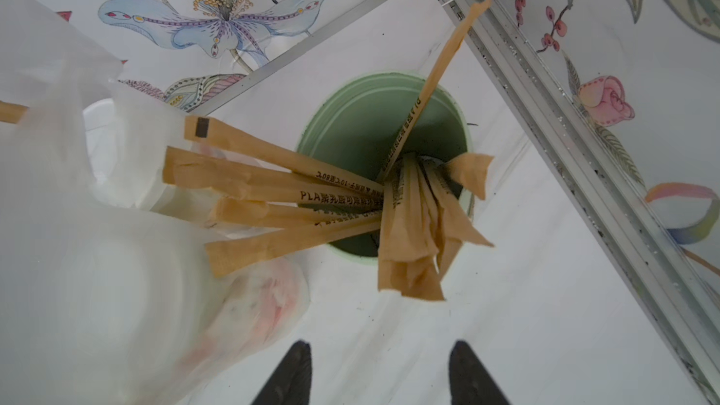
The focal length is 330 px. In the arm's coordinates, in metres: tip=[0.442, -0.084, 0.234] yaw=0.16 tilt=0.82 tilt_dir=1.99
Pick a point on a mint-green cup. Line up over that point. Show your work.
Mint-green cup: pixel (351, 130)
Where the gripper would land: (442, 317)
Error right in the picture ≈ -0.047 m
Error up in the picture ≈ 0.122 m
Picture right, in the arm's axes = (cos(yaw), sin(yaw)) = (cos(0.16), sin(0.16)) = (0.987, 0.159)
Picture up, in the arm's axes = (-sin(yaw), cos(yaw)) = (-0.159, 0.987)
Move = error right × picture right + error up × picture up = -0.047 × (0.987, 0.159) + 0.122 × (-0.159, 0.987) = (-0.066, 0.113) m
New position = tip + move = (0.442, -0.084) + (-0.066, 0.113) = (0.376, 0.029) m
Length of the move = √((-0.066)² + 0.113²) = 0.131 m
Lined up before moving (within 0.02 m)? 0.131 ≥ 0.02, so no
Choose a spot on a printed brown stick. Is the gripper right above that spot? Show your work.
Printed brown stick: pixel (208, 130)
Where the gripper would land: (442, 317)
Error right in the picture ≈ -0.089 m
Error up in the picture ≈ 0.087 m
Picture right, in the arm's axes = (cos(yaw), sin(yaw)) = (cos(0.16), sin(0.16)) = (0.987, 0.159)
Picture up, in the arm's axes = (-sin(yaw), cos(yaw)) = (-0.159, 0.987)
Move = error right × picture right + error up × picture up = -0.089 × (0.987, 0.159) + 0.087 × (-0.159, 0.987) = (-0.102, 0.072) m
New position = tip + move = (0.442, -0.084) + (-0.102, 0.072) = (0.340, -0.012) m
Length of the move = √((-0.102)² + 0.072²) = 0.125 m
Lined up (within 0.02 m)? 0.125 ≥ 0.02, so no
